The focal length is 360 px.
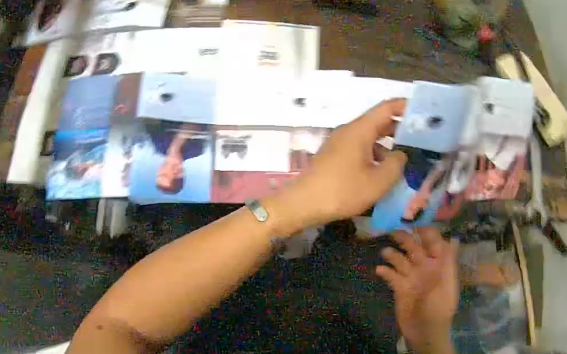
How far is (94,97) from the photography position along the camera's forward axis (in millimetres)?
474

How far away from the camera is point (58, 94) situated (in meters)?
0.477

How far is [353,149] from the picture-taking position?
31.5 cm

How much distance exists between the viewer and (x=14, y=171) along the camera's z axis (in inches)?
17.51

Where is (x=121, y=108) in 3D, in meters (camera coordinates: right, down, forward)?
(-0.230, -0.104, 0.470)

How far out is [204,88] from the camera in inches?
18.81

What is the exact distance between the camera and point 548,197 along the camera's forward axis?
0.486 m

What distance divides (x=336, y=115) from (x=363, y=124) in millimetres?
167

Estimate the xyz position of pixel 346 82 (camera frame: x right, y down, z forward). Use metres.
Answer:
(0.090, -0.137, 0.497)

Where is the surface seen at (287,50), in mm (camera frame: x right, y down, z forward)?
(8, -197, 531)

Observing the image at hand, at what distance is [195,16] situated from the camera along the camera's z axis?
1.749 feet

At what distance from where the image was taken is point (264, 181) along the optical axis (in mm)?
474

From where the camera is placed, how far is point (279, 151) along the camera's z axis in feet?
1.543
